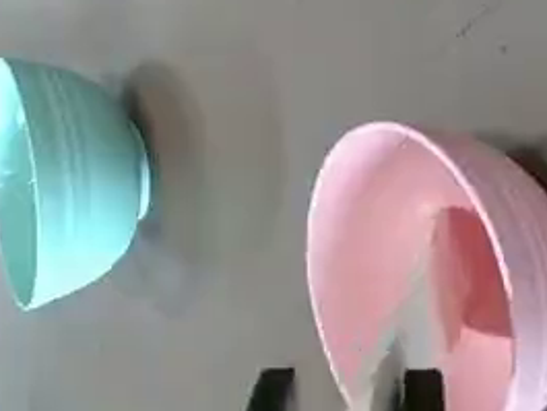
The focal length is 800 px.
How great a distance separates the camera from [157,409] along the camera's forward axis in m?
0.73

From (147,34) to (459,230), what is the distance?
0.40 m

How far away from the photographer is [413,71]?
336 millimetres

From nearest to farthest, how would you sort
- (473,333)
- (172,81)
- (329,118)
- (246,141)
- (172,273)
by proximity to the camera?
(473,333) < (329,118) < (246,141) < (172,81) < (172,273)

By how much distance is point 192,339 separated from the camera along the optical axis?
0.63m

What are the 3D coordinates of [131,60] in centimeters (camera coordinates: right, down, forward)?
(-11.6, -12.1, 68.0)

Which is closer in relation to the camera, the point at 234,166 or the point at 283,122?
the point at 283,122

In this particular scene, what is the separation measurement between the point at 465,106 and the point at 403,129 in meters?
0.07

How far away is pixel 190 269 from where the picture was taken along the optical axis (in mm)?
615

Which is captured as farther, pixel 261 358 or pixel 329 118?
pixel 261 358

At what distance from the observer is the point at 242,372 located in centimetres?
55.0

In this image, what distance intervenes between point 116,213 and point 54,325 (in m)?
0.50

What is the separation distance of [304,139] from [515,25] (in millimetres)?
171

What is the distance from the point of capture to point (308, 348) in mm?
462

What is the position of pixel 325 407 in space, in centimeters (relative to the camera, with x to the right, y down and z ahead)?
(3.0, 11.0, 45.3)

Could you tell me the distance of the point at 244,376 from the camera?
0.55 meters

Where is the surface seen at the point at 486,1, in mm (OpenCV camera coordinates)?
(80, -77, 289)

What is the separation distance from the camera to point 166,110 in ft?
2.03

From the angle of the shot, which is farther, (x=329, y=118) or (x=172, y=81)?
(x=172, y=81)

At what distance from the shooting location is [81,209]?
0.60 metres

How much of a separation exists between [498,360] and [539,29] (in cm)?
12.0

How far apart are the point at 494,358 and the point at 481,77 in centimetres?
10.5

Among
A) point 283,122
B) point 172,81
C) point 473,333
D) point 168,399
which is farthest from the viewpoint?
point 168,399
